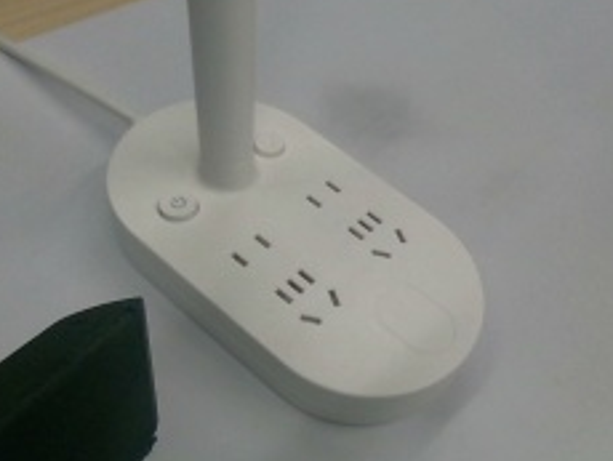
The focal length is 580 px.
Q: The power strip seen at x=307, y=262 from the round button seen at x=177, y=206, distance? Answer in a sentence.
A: The round button seen at x=177, y=206 lies at a distance from the power strip seen at x=307, y=262 of about 5.8 centimetres.
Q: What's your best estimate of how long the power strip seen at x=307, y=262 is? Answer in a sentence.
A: The maximum extent of the power strip seen at x=307, y=262 is roughly 17.5 centimetres.
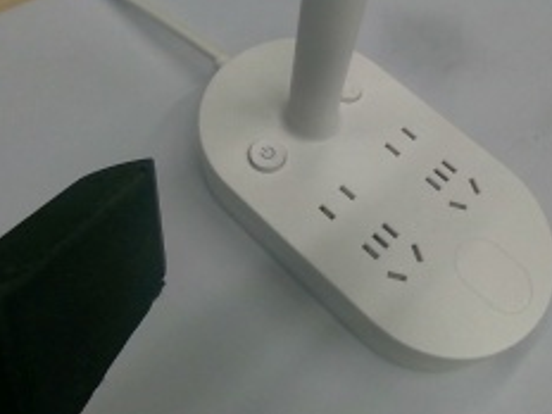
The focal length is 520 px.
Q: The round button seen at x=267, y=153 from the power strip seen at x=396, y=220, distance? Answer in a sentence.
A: The power strip seen at x=396, y=220 lies at a distance from the round button seen at x=267, y=153 of about 6.2 centimetres.
